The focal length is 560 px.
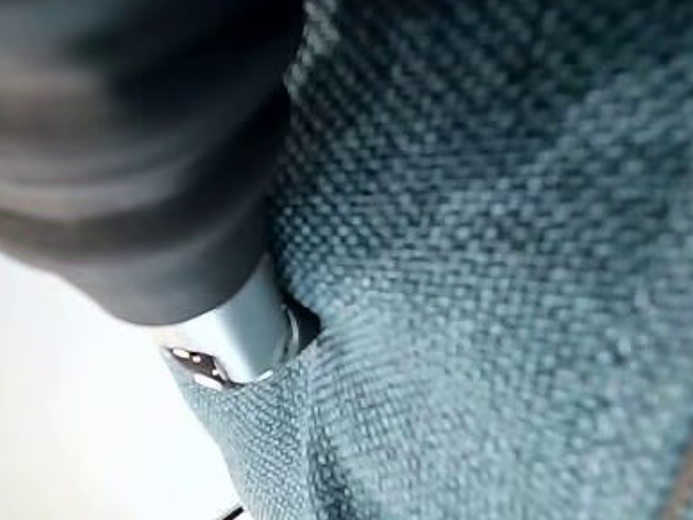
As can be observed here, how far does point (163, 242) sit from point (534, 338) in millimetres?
50

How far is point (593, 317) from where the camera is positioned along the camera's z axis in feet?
0.246

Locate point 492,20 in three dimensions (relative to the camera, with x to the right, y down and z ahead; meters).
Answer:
(0.017, -0.028, 0.071)

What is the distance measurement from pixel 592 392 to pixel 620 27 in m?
0.044

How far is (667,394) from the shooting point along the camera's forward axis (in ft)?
0.238

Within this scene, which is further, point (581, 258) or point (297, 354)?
point (297, 354)

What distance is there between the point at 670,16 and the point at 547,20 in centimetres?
1.2

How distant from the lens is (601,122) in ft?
0.233

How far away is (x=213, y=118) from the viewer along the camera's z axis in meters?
0.059

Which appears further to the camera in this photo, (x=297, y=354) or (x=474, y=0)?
(x=297, y=354)

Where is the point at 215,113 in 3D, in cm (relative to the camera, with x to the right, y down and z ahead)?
(-1.4, -1.5, 5.9)

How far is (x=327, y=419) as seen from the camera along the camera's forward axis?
9.6 cm

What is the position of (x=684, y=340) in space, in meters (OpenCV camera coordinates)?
(0.039, 0.010, 0.071)

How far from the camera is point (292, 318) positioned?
0.305ft

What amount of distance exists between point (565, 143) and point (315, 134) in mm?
32

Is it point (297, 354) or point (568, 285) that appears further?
point (297, 354)

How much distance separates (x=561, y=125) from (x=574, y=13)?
0.040ft

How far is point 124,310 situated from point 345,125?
0.041 m

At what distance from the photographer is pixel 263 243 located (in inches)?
3.21

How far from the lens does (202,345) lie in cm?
8.8

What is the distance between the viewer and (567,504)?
0.260 feet
